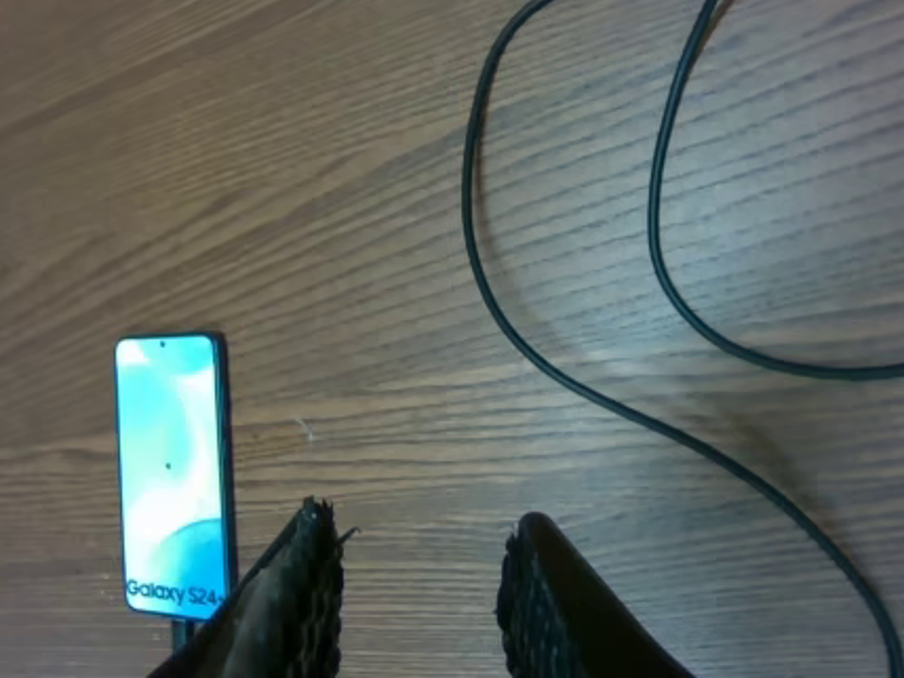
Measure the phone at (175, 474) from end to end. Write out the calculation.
Physical span ≈ 15.5 cm
Opposite edges: (169, 336), (182, 618)
Span in pixels = √((182 − 169)² + (618 − 336)²) = 282 px
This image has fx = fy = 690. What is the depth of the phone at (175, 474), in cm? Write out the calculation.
Depth = focal length × physical span ÷ span in pixels = 690 × 15.5 ÷ 282 = 37.9 cm
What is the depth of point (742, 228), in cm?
28.7
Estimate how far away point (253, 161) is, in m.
0.38
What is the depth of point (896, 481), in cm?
26.4
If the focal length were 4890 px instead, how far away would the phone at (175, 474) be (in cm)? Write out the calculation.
Depth = focal length × physical span ÷ span in pixels = 4890 × 15.5 ÷ 282 = 268.8 cm
